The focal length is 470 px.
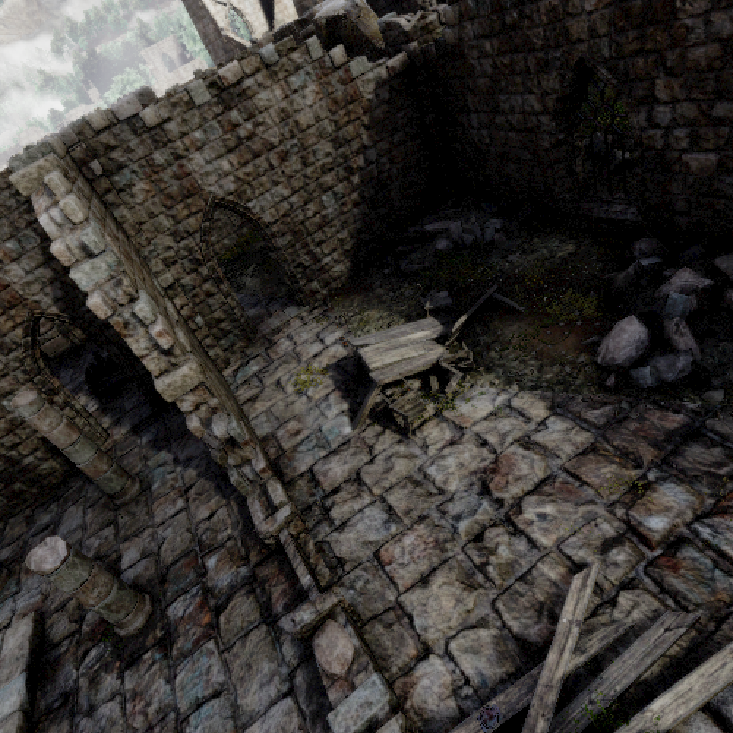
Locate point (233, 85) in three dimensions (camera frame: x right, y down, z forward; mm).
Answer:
(-3236, -6818, 10910)

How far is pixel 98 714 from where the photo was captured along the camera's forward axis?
23.6 feet

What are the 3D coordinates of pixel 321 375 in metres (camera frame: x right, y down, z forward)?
(-1.16, 0.19, 11.65)

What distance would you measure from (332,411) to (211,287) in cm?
521

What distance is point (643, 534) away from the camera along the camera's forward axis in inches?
249

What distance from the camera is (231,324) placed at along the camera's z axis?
1335 centimetres

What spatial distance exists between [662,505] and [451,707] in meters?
3.70

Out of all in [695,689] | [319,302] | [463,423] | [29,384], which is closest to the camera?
[695,689]

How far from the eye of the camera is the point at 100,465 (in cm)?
1016

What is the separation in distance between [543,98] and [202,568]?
1166 cm

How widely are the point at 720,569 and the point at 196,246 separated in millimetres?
11943

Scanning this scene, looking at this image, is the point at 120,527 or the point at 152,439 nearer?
the point at 120,527

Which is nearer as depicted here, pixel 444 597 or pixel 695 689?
pixel 695 689

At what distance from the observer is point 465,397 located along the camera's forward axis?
930 cm

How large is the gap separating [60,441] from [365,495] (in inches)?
256

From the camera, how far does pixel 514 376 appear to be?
30.2 ft

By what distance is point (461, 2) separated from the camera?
33.4 feet

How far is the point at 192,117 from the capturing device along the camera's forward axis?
35.4 ft

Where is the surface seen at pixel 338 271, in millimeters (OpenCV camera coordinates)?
(-887, -2970, 14347)

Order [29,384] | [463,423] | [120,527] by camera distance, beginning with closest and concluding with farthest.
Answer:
[463,423] < [120,527] < [29,384]

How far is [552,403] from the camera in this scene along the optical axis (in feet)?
27.6

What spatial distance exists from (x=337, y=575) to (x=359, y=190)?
10.4m

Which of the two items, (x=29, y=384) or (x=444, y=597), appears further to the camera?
(x=29, y=384)
